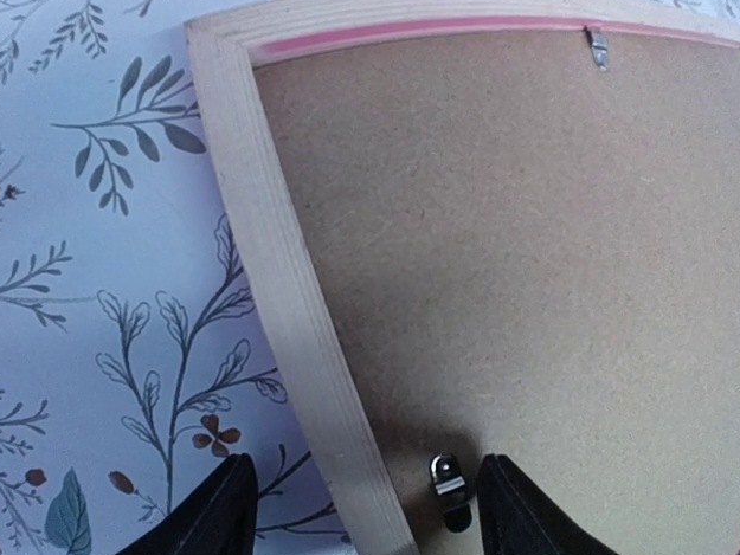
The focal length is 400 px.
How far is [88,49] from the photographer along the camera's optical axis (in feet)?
0.29

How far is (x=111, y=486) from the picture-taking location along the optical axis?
8.7 centimetres

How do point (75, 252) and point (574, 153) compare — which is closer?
point (75, 252)

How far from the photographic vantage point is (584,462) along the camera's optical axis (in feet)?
0.35

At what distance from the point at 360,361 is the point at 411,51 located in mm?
83

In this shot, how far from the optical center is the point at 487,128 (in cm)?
10.3

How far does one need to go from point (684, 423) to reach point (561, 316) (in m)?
0.09

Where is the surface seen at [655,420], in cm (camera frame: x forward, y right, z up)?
(11.4, 10.3, -5.2)

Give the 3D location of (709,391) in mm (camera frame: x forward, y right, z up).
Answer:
(123, 142, -48)

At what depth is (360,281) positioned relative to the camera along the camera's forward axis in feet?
0.31

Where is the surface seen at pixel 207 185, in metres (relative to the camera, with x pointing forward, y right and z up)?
(0.097, -0.042, 0.024)

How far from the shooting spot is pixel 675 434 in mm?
117

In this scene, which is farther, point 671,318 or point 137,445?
point 671,318

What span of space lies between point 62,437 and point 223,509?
57mm

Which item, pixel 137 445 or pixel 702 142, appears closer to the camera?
pixel 137 445

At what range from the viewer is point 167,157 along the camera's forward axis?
9.5 cm

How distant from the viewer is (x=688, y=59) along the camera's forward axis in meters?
0.13

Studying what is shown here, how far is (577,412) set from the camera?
0.11 m

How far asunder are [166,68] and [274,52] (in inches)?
1.40

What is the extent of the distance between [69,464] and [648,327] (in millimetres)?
185
